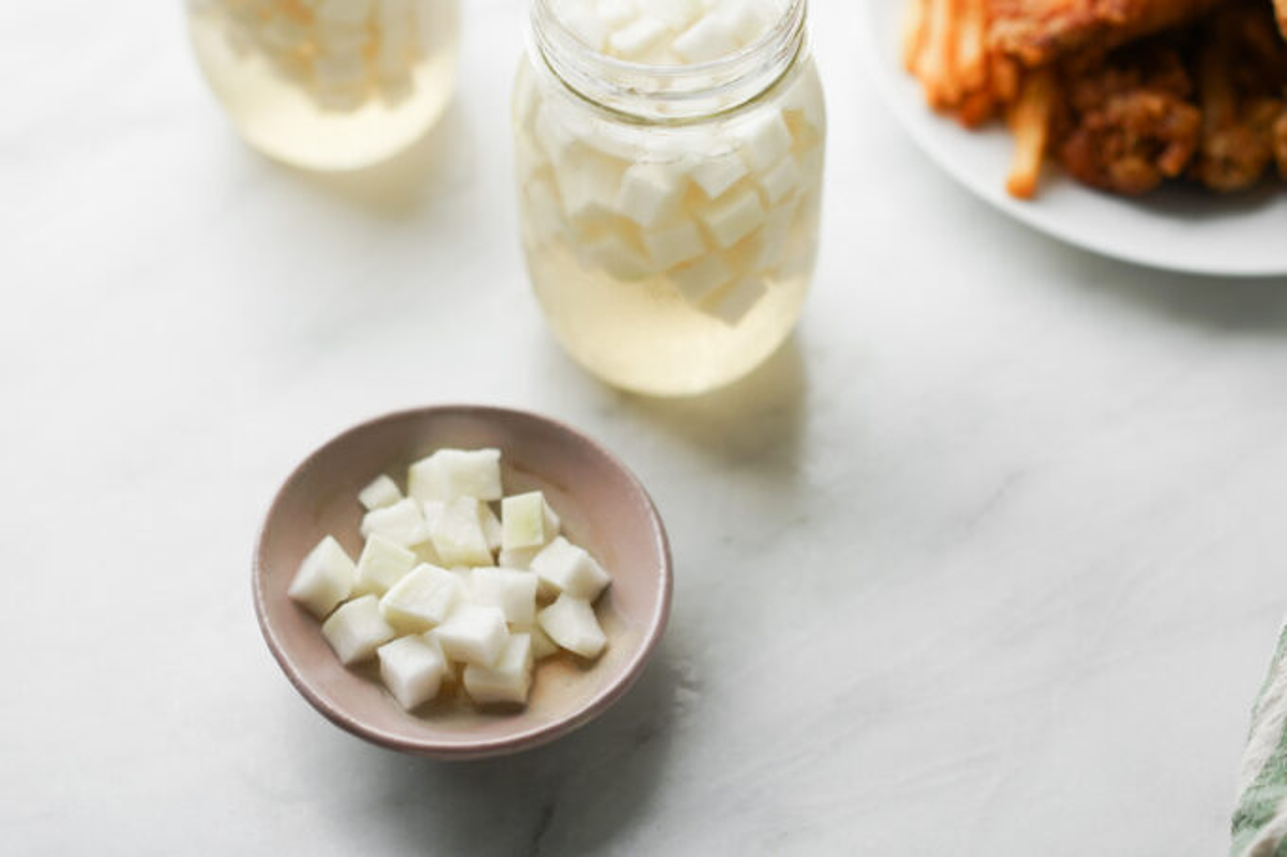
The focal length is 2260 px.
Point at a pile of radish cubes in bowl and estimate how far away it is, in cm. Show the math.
Position in the image: (457, 585)
Endpoints: (298, 574), (600, 593)
Size in pixels = sqrt((600 - 298)**2 + (593 - 574)**2) = 303 px
Actual size ~ 7.6 cm
Depth = focal length * actual size / size in pixels = 2260 * 7.6 / 303 = 56.7 cm
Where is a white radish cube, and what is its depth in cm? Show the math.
Position in the image: (457, 475)
Endpoints: (407, 479), (498, 472)
Size in pixels = sqrt((498 - 407)**2 + (479 - 472)**2) = 91 px
Actual size ~ 2.4 cm
Depth = focal length * actual size / size in pixels = 2260 * 2.4 / 91 = 59.6 cm
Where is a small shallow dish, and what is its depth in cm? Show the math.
Position in the image: (527, 468)
Endpoints: (254, 581), (670, 570)
Size in pixels = sqrt((670 - 254)**2 + (581 - 570)**2) = 416 px
Actual size ~ 10.5 cm
Depth = focal length * actual size / size in pixels = 2260 * 10.5 / 416 = 57.0 cm
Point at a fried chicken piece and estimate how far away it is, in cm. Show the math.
Position in the image: (1130, 118)
Endpoints: (1108, 190), (1155, 40)
Size in pixels = sqrt((1155 - 1108)**2 + (190 - 40)**2) = 157 px
Actual size ~ 4.6 cm
Depth = focal length * actual size / size in pixels = 2260 * 4.6 / 157 = 66.2 cm
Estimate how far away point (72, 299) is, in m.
0.653
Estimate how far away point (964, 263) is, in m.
0.670
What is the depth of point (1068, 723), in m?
0.576
